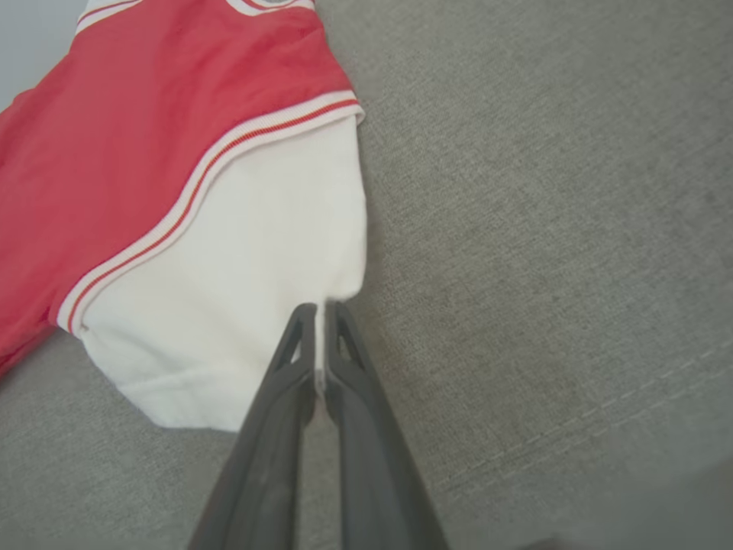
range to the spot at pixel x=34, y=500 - 5.7 inches
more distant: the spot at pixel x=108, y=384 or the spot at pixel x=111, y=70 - the spot at pixel x=111, y=70
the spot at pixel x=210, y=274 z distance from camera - 5.8 inches
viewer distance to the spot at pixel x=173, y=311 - 5.7 inches
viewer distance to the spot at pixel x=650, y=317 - 4.5 inches
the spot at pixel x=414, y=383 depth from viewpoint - 4.9 inches
